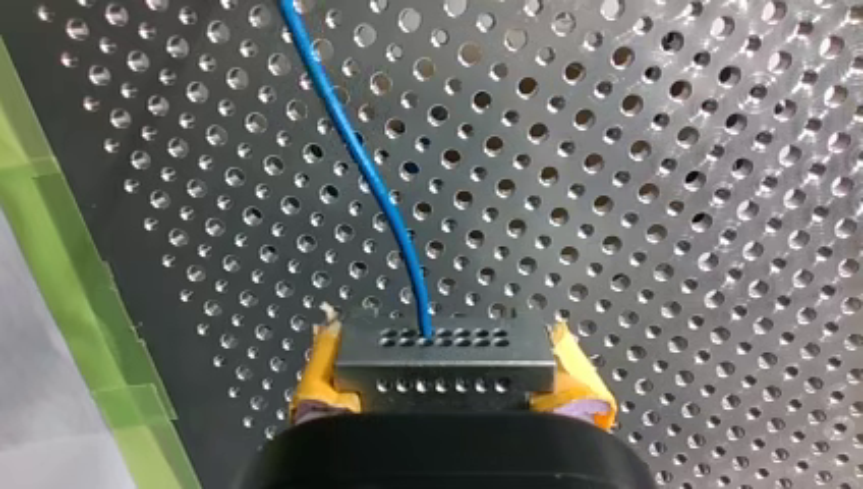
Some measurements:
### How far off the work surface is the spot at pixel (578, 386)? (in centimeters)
17.6 cm

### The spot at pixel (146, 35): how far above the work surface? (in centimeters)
0.0 cm

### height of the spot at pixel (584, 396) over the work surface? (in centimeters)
17.8 cm

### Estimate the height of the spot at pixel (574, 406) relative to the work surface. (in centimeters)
17.9 cm

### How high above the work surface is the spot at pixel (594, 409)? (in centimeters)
17.8 cm

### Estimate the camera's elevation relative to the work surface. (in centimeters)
27.3 cm

